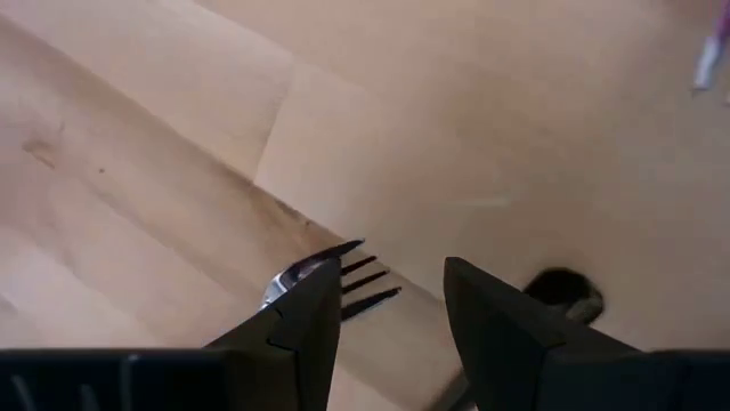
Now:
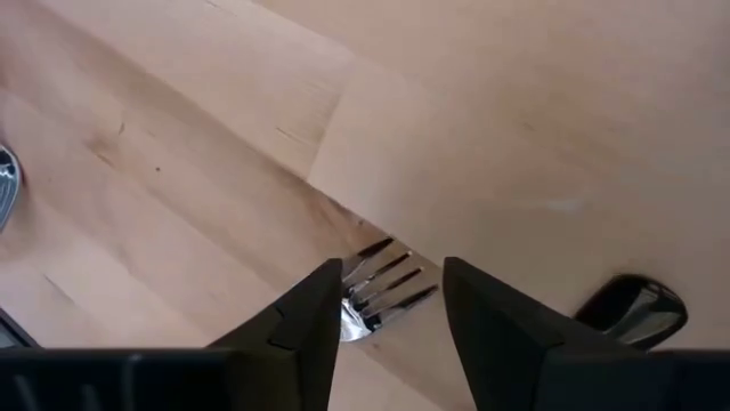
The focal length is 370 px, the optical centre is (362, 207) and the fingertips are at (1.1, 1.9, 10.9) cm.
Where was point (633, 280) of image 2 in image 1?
[561, 273]
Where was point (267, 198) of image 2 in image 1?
[214, 199]
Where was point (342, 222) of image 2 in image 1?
[290, 223]
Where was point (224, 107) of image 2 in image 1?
[167, 107]
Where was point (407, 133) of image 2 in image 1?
[351, 135]
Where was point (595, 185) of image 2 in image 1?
[525, 185]
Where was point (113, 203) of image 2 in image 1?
[56, 206]
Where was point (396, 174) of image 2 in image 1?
[342, 175]
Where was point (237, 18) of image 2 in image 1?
[177, 17]
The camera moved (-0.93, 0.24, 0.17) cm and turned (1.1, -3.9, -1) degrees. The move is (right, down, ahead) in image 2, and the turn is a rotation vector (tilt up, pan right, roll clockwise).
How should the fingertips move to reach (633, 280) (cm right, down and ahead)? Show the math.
Match in image 1: (561, 273)
Lens distortion: small
Without the rotation = (561, 273) rotated by (-1.1, 3.9, 1) degrees = (594, 287)
Shift in x = 594 - 633 = -39 px
Pixels from centre = 594 - 362 = 232 px
Depth = (focal length · move right - pixels from centre · move ahead) / shift = (370 · (-0.93) - 232 · 0.17) / (-39) = (-344.1 - 39.44) / (-39) = -383.54 / (-39) = 9.8 cm
Right of the camera = (x - centre x) · depth / focal length = (633 - 362) · 9.8 / 370 = 7.2 cm
Down from the camera = (y - centre y) · depth / focal length = (280 - 207) · 9.8 / 370 = 1.9 cm
Offset = (right, down, depth) - fingertips = (7.2, 1.9, 9.8) - (1.1, 1.9, 10.9) = (6.1, 0.0, -1.1) cm
Between the fingers? no
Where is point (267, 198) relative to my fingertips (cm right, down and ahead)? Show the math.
Match in image 1: (214, 199)
Lens distortion: small
Without the rotation = (214, 199) rotated by (-1.1, 3.9, 1) degrees = (243, 204)
Shift in x = 243 - 267 = -24 px
Pixels from centre = 243 - 362 = -119 px
Depth = (focal length · move right - pixels from centre · move ahead) / shift = (370 · (-0.93) - (-119) · 0.17) / (-24) = (-344.1 - (-20.23)) / (-24) = -323.87 / (-24) = 13.5 cm
Right of the camera = (x - centre x) · depth / focal length = (267 - 362) · 13.5 / 370 = -3.5 cm
Down from the camera = (y - centre y) · depth / focal length = (198 - 207) · 13.5 / 370 = -0.3 cm
Offset = (right, down, depth) - fingertips = (-3.5, -0.3, 13.5) - (1.1, 1.9, 10.9) = (-4.6, -2.2, 2.6) cm
Between the fingers? no
